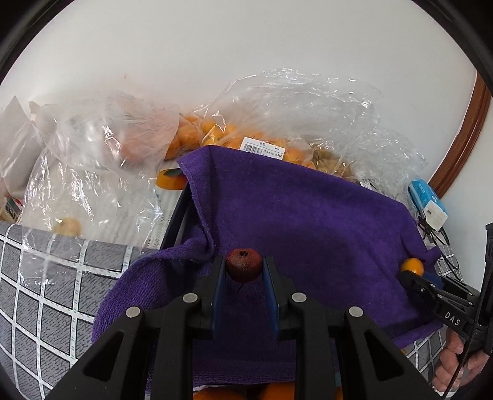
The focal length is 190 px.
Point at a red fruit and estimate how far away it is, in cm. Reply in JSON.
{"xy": [243, 263], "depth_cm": 11.1}
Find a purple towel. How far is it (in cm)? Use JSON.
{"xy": [336, 236], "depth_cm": 19.5}
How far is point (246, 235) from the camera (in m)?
0.169
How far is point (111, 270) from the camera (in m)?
0.115
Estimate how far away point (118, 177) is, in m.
0.146
